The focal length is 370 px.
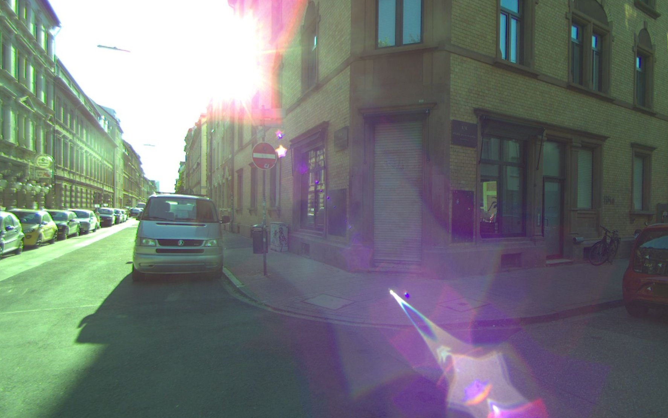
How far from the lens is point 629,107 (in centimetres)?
1207

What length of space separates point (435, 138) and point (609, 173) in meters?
7.49

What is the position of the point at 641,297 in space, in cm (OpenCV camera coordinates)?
(453, 125, 538)

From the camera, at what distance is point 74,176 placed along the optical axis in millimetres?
36912

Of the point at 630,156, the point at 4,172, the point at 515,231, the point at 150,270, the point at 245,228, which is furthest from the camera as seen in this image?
the point at 4,172

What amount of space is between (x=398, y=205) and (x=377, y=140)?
150cm

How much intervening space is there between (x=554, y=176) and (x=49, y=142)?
34.0 metres

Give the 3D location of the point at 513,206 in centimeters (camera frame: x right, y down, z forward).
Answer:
(489, -7, 1004)

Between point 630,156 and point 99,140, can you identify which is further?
point 99,140

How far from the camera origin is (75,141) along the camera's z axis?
121ft

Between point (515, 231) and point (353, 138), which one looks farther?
point (515, 231)

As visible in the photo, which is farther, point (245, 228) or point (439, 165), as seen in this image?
point (245, 228)

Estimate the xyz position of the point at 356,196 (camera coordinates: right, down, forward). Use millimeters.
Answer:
(511, -271, 8417)

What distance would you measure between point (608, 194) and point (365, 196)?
8556 mm

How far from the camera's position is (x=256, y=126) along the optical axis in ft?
56.3

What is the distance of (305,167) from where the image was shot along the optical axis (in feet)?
41.0

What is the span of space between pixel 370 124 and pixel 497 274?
4178 millimetres

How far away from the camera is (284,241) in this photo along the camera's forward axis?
1278 cm

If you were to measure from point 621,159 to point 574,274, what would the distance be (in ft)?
20.3

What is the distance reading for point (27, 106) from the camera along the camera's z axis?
24.3 metres

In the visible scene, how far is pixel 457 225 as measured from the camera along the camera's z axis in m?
8.11

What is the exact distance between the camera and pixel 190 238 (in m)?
7.78

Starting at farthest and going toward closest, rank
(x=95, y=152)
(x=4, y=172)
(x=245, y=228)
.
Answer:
(x=95, y=152) > (x=4, y=172) > (x=245, y=228)
